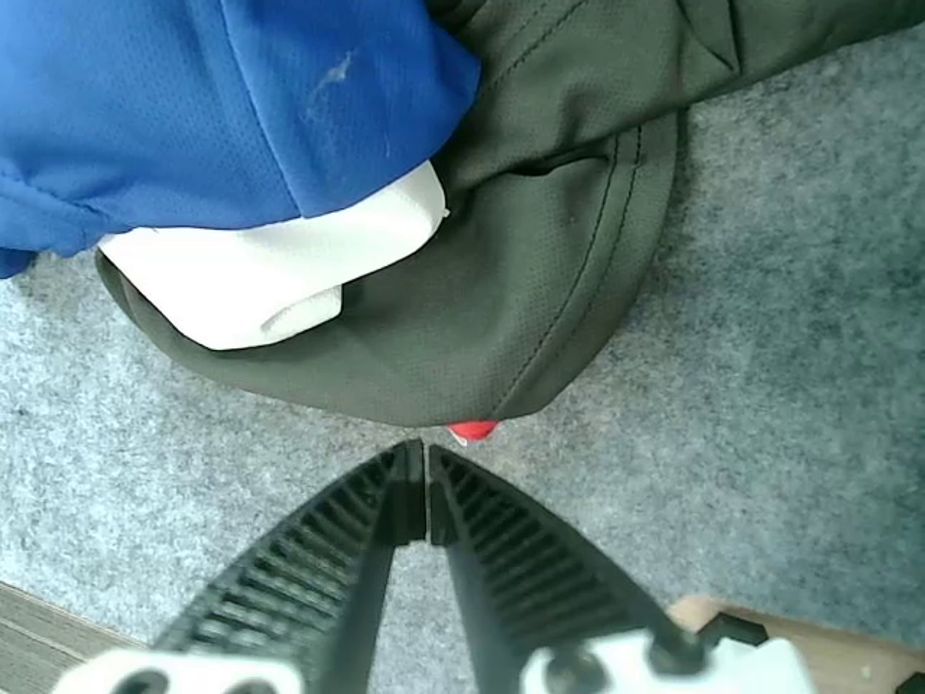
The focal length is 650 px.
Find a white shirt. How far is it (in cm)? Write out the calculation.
Location: (275, 269)
Endpoints: (147, 299), (433, 233)
Apparent size = √((433 - 147)² + (299 - 233)²) = 294 px
Physical size ≈ 8.4 cm
Distance from the camera = focal length · physical size / apparent size = 650 · 8.4 / 294 = 18.6 cm
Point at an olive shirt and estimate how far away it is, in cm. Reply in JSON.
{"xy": [551, 289], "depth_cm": 17.3}
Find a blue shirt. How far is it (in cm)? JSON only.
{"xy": [218, 103], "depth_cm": 13.4}
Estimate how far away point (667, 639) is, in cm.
7.8
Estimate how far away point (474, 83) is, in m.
0.169
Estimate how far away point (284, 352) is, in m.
0.189
